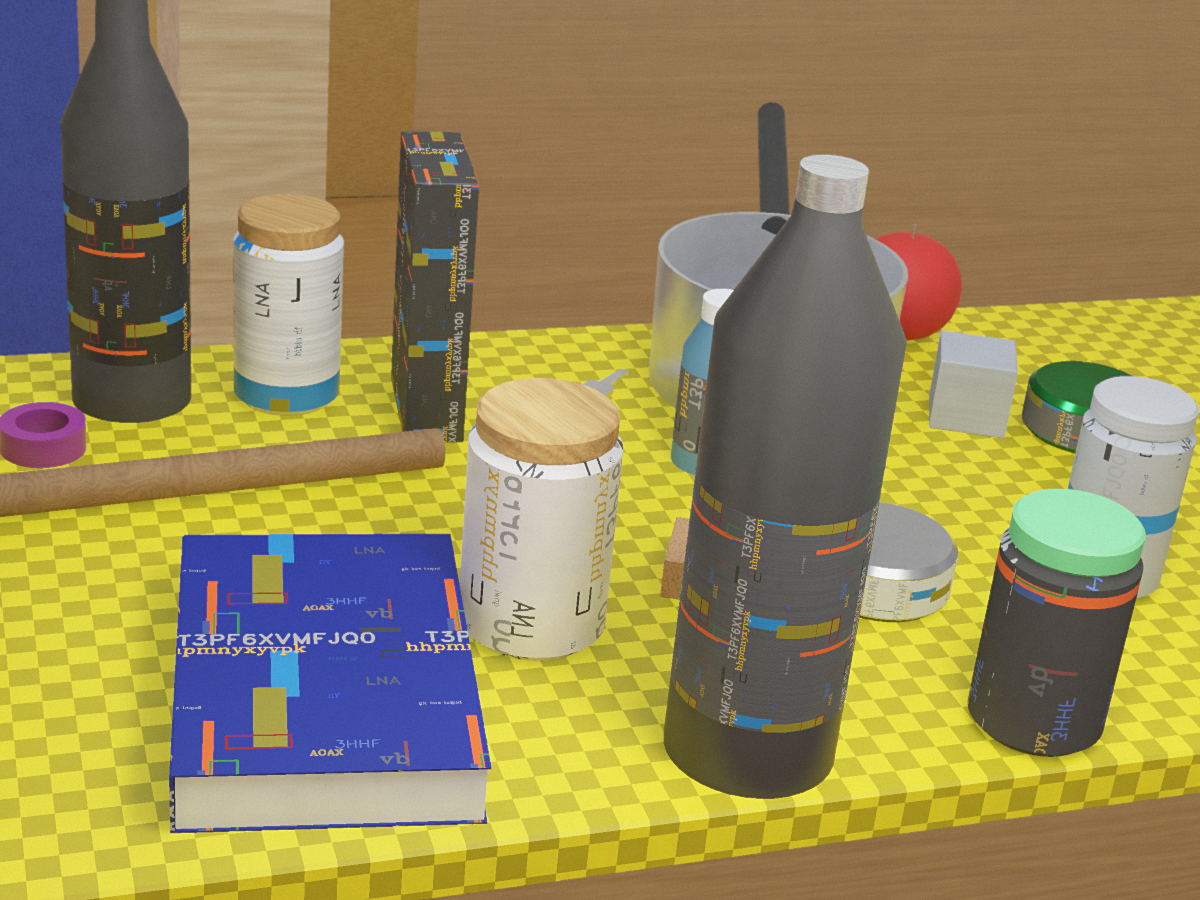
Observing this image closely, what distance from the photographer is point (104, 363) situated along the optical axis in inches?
48.97

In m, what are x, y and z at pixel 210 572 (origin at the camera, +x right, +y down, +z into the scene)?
(-0.206, 0.065, 1.053)

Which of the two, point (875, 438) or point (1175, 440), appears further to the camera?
point (1175, 440)

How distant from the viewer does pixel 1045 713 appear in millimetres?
1008

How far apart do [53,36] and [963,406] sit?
1.619 meters

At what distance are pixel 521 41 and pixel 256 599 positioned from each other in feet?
12.331

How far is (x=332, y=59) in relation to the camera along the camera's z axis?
3.529 meters

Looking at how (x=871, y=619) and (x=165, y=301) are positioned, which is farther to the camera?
(x=165, y=301)

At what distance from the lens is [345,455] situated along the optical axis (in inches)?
47.50

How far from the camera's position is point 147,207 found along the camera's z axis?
3.937 feet

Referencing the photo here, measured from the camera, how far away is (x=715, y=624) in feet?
3.087

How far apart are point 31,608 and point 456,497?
26.8 cm

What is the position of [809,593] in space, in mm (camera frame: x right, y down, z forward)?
(97, 66, 921)

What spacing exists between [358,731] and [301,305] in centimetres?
38.8

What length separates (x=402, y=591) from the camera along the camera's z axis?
41.46 inches

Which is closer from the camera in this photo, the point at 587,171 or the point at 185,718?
the point at 185,718

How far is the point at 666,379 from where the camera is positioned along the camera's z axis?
1.350 metres

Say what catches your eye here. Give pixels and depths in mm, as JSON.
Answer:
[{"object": "box", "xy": [433, 282], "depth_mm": 1221}, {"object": "jar", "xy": [1056, 622], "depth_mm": 984}]
